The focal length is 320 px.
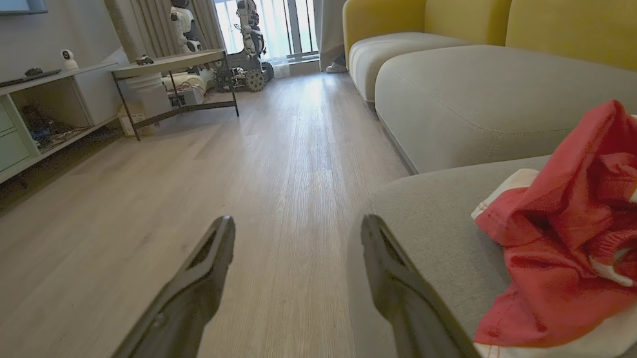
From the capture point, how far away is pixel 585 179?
0.822 ft

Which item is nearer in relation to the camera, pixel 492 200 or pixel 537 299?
pixel 537 299

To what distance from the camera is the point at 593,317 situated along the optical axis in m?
0.216

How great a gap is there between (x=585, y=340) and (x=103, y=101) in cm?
246.9

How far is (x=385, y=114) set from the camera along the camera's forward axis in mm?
1423

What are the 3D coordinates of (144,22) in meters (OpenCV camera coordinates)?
(-1.752, -1.586, 3.073)

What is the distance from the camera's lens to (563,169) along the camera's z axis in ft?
0.835

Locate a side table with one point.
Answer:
[184,60]

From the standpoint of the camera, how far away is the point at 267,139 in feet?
5.839

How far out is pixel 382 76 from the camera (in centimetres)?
148.5

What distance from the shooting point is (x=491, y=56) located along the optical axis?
114.1cm

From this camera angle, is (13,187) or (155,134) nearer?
(13,187)

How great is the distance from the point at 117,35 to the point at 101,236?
87.26 inches

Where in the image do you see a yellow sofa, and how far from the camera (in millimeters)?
(528, 13), 1332 millimeters

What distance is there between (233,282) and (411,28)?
2.513 m

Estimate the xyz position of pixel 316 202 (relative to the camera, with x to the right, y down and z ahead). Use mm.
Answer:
(-9, 83, 1124)

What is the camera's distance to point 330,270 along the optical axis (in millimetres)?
823

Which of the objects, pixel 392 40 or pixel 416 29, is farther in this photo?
pixel 416 29

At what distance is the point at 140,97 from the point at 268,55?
1.867 metres
